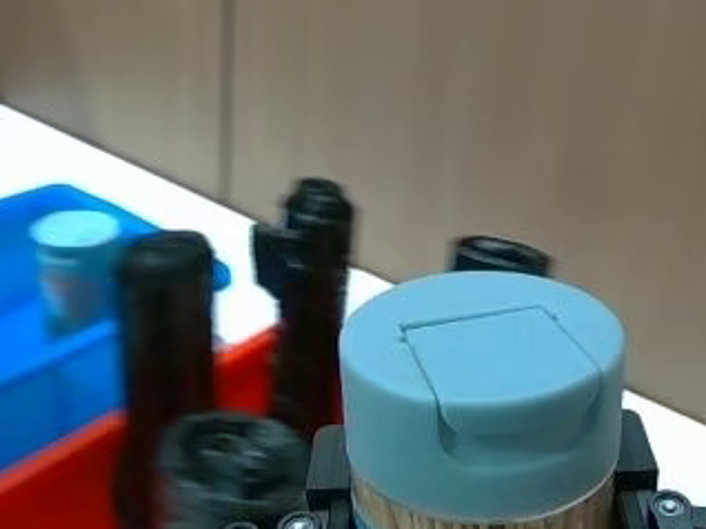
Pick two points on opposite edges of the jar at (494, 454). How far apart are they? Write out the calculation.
True span ≈ 4.2 cm
Endpoints: (350, 466), (618, 444)
Span in the image = √((618 − 350)² + (466 − 444)²) = 269 px
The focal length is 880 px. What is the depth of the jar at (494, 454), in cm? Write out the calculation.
Depth = focal length × true span / span in the image = 880 × 4.2 / 269 = 13.7 cm
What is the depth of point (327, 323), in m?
0.442
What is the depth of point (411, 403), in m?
0.123
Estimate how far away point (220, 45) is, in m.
0.708
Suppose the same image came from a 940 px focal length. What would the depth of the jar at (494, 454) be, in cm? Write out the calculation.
Depth = focal length × true span / span in the image = 940 × 4.2 / 269 = 14.7 cm
